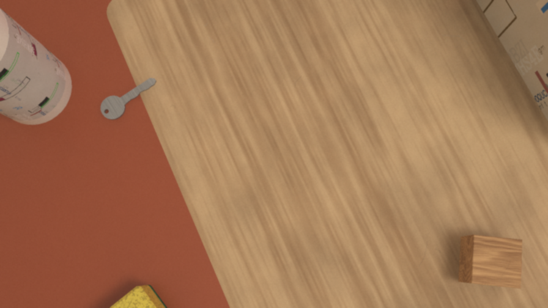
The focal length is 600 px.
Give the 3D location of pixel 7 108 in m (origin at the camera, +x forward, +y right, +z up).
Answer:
(0.470, -0.210, 0.036)

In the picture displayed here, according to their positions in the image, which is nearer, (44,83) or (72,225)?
(44,83)

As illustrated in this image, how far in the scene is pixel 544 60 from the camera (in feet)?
1.555

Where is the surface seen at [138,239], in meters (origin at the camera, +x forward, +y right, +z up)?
(0.504, -0.114, -0.072)

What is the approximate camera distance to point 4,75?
16.65 inches

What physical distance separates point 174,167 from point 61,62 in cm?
14.2

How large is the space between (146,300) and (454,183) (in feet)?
0.883

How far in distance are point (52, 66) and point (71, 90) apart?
44mm

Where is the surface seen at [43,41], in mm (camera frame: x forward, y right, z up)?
(539, -208, 102)

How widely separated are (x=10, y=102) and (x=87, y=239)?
12.9 cm

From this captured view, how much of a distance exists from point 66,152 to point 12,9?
0.477ft

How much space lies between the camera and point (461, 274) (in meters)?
0.483

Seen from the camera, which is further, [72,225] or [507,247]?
[72,225]

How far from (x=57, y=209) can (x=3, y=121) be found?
9.3cm

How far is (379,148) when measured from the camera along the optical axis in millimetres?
512

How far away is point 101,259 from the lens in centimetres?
50.2

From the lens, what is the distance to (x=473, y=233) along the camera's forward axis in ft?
1.629

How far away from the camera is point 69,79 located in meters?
0.526

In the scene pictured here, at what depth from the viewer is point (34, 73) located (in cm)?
45.6

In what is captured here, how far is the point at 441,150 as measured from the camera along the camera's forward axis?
20.07 inches
